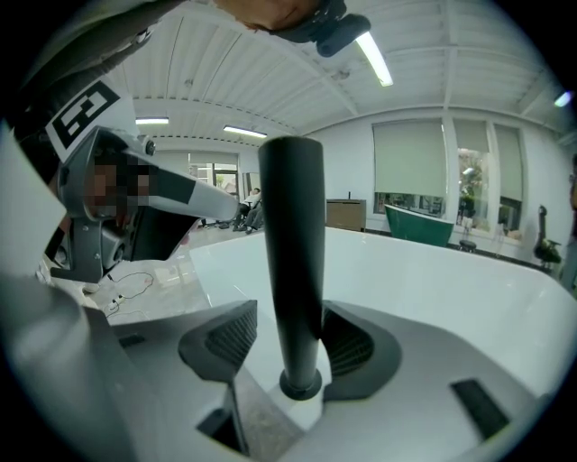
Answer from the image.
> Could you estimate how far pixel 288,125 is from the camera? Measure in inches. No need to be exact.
127
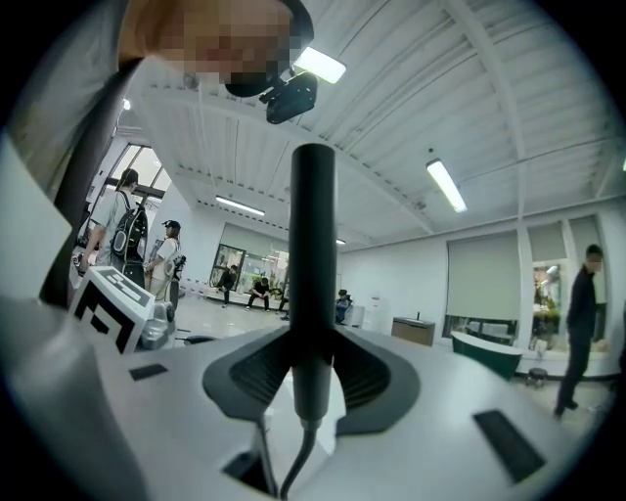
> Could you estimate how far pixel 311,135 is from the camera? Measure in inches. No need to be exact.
59
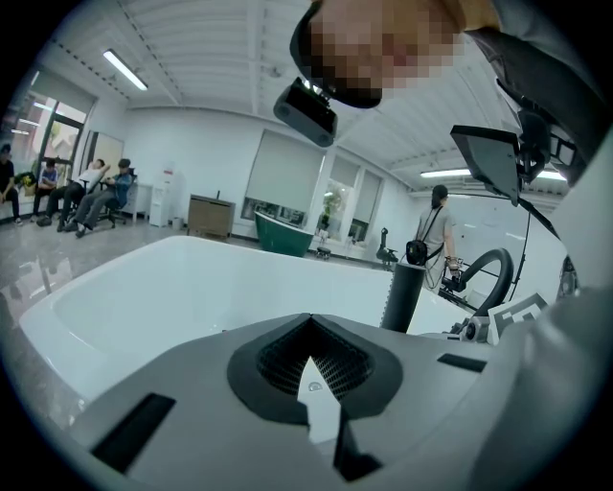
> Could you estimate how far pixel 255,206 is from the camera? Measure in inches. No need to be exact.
121
